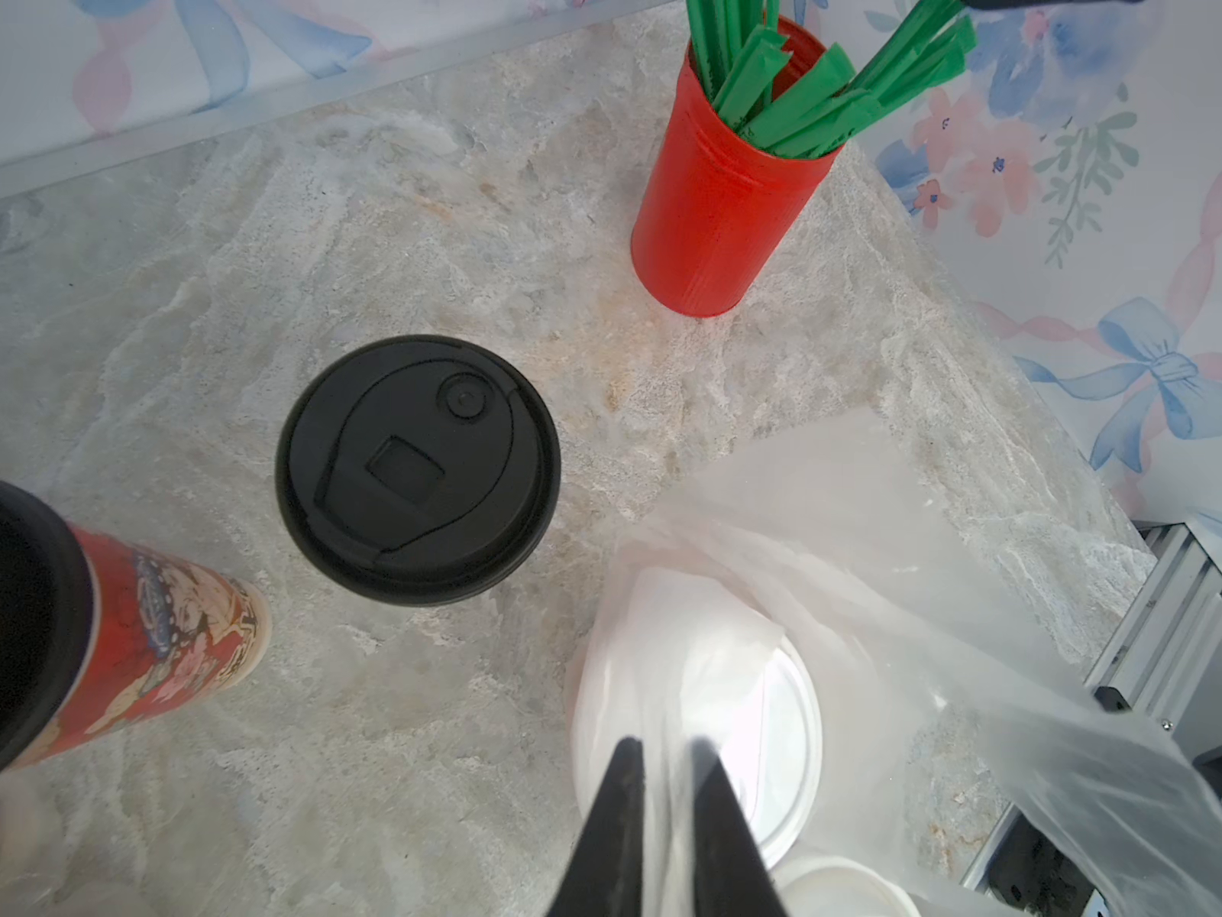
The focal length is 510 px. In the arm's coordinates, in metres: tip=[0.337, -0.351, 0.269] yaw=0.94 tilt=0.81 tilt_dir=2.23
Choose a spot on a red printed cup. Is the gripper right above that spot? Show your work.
Red printed cup: at (101, 632)
Going straight down, the gripper lands at: (562, 674)
Error right in the picture ~ -0.149 m
Error up in the picture ~ 0.022 m
Picture right, in the arm's axes = (cos(yaw), sin(yaw)) = (cos(0.94), sin(0.94)) = (0.590, 0.808)
Picture up, in the arm's axes = (-sin(yaw), cos(yaw)) = (-0.808, 0.590)
Move = error right * picture right + error up * picture up = -0.149 * (0.590, 0.808) + 0.022 * (-0.808, 0.590) = (-0.106, -0.107) m
Goal = tip + move = (0.337, -0.351) + (-0.106, -0.107) = (0.231, -0.458) m
Distance to move = sqrt((-0.106)**2 + (-0.107)**2) = 0.151 m
Lined up (within 0.02 m)? 0.151 >= 0.02, so no
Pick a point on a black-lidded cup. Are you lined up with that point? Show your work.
Black-lidded cup: at (417, 450)
Going straight down, the gripper lands at: (562, 674)
Error right in the picture ~ -0.064 m
Error up in the picture ~ 0.074 m
Picture right, in the arm's axes = (cos(yaw), sin(yaw)) = (cos(0.94), sin(0.94)) = (0.590, 0.808)
Picture up, in the arm's axes = (-sin(yaw), cos(yaw)) = (-0.808, 0.590)
Move = error right * picture right + error up * picture up = -0.064 * (0.590, 0.808) + 0.074 * (-0.808, 0.590) = (-0.098, -0.008) m
Goal = tip + move = (0.337, -0.351) + (-0.098, -0.008) = (0.239, -0.359) m
Distance to move = sqrt((-0.098)**2 + (-0.008)**2) = 0.098 m
Lined up (within 0.02 m)? 0.098 >= 0.02, so no
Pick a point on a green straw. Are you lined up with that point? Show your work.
Green straw: at (778, 122)
Going straight down, the gripper lands at: (562, 674)
Error right in the picture ~ 0.083 m
Error up in the picture ~ 0.263 m
Picture right, in the arm's axes = (cos(yaw), sin(yaw)) = (cos(0.94), sin(0.94)) = (0.590, 0.808)
Picture up, in the arm's axes = (-sin(yaw), cos(yaw)) = (-0.808, 0.590)
Move = error right * picture right + error up * picture up = 0.083 * (0.590, 0.808) + 0.263 * (-0.808, 0.590) = (-0.164, 0.222) m
Goal = tip + move = (0.337, -0.351) + (-0.164, 0.222) = (0.173, -0.129) m
Distance to move = sqrt((-0.164)**2 + 0.222**2) = 0.276 m
Lined up (within 0.02 m)? 0.276 >= 0.02, so no
